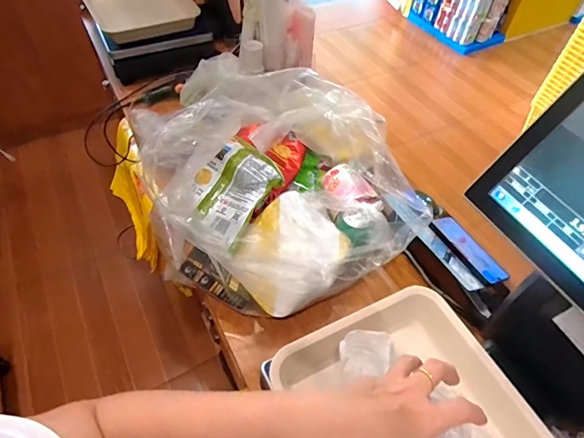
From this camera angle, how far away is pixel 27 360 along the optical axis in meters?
1.353

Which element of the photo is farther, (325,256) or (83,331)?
(83,331)

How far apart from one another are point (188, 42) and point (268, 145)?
0.559 meters

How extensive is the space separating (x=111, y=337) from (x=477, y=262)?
1.265 m

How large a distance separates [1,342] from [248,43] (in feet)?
4.168

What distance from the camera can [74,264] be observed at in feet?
4.886

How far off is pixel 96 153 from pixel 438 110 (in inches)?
65.72

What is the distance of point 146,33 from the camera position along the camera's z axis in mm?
1014

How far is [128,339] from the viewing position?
4.735ft

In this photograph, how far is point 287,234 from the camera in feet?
2.264

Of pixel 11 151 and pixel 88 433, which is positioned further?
pixel 11 151

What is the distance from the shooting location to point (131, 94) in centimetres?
101.6

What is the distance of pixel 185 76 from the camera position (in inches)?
38.57

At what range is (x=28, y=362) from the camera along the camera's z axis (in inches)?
53.06

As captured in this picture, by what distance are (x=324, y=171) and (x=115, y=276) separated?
106.8cm

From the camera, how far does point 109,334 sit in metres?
1.438

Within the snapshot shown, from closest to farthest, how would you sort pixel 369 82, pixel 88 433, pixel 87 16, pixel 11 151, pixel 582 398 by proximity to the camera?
1. pixel 88 433
2. pixel 582 398
3. pixel 87 16
4. pixel 11 151
5. pixel 369 82

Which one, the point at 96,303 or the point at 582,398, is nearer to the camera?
the point at 582,398

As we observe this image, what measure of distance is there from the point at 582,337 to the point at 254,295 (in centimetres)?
43.4

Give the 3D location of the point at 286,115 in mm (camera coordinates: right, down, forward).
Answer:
(-10, -189, 730)

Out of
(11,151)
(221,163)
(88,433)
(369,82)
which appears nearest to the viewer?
(88,433)

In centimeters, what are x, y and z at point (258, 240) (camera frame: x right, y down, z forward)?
(-5.6, 3.6, 68.5)

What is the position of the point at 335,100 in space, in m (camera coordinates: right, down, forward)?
(0.082, -0.227, 0.767)
